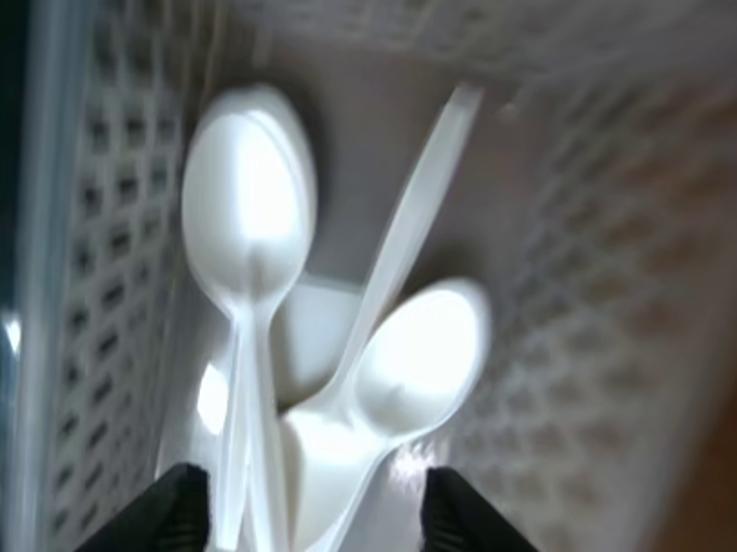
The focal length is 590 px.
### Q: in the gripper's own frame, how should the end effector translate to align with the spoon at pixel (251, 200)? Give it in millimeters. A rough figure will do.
left by 19 / up by 23

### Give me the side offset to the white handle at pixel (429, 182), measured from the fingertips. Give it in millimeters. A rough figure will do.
right by 37

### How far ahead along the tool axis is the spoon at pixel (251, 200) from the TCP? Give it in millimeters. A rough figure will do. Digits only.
101

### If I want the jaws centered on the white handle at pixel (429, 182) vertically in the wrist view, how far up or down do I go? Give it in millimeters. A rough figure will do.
up by 25

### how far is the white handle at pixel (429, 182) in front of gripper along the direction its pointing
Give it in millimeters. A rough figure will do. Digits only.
117

